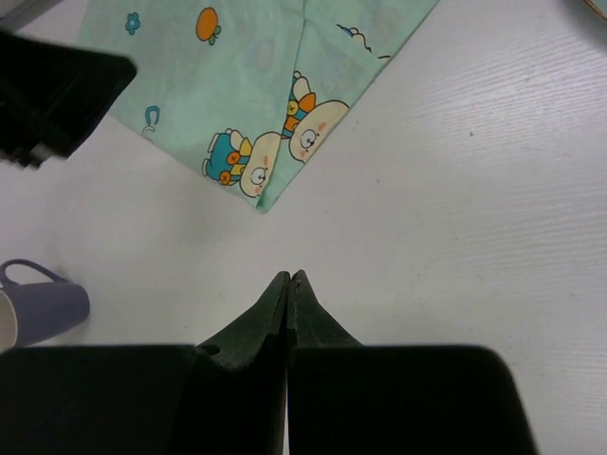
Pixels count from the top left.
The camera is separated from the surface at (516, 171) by 29.7 centimeters.
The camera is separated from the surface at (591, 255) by 27.9 centimeters.
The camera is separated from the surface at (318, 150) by 37.1 centimeters.
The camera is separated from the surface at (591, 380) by 28.2 centimeters.
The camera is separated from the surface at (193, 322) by 45.7 centimeters.
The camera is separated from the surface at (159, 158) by 46.6 centimeters.
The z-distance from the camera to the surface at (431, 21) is 31.9 centimeters.
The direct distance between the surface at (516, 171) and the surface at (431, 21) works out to 14.7 centimeters.
